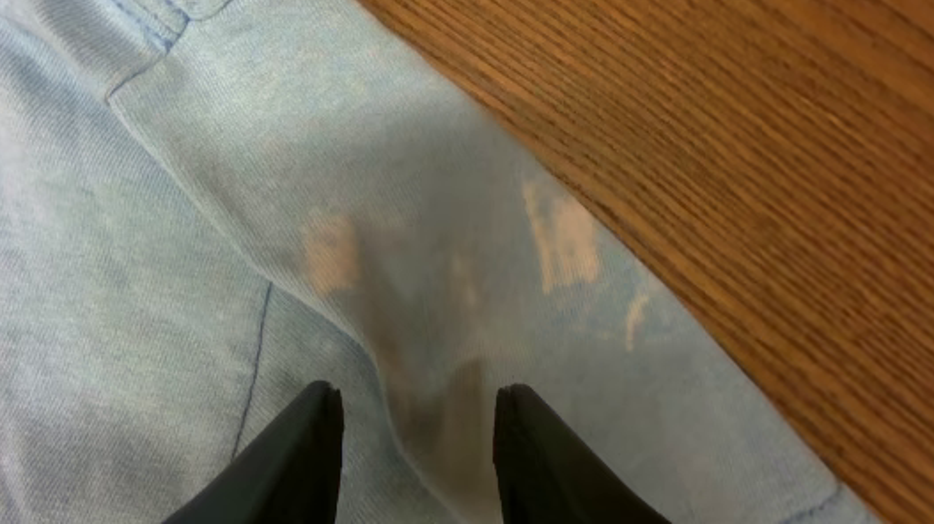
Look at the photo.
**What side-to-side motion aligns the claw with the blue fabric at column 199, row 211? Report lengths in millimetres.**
Looks like 45 mm to the left.

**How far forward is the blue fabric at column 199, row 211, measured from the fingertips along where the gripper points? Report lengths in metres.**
Approximately 0.035 m.

